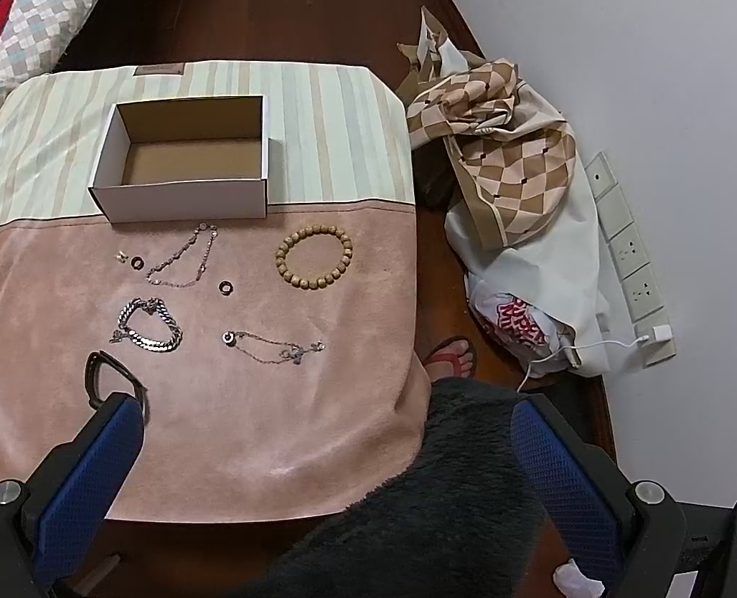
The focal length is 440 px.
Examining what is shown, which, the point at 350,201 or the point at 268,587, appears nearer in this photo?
the point at 268,587

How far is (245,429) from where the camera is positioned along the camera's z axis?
37.8cm

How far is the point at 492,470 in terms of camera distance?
0.323 meters

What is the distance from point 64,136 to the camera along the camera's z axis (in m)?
0.442

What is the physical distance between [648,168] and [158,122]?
32.22 inches

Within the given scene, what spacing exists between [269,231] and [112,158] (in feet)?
0.646

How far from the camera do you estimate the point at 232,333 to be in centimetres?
40.4

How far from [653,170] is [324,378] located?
27.95 inches

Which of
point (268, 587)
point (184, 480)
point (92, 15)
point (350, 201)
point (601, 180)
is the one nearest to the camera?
point (268, 587)

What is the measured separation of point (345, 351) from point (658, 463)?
28.16 inches

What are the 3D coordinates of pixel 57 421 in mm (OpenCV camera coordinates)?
(-294, 125, 337)

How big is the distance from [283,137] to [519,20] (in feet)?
2.991

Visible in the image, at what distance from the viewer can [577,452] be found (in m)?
0.086

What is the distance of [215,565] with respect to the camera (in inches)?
27.54

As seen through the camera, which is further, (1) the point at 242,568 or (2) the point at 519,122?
(2) the point at 519,122

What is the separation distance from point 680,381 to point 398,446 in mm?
601

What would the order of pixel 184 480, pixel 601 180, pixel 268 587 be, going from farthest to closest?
pixel 601 180, pixel 184 480, pixel 268 587

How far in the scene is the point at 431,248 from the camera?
1.014m

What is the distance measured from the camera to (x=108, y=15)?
3.725 feet

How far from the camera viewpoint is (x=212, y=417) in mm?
376

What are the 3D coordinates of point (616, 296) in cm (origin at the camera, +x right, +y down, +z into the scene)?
(51.4, 0.2, 81.4)

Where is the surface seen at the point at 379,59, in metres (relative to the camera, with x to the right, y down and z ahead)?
(0.049, -0.748, 1.247)
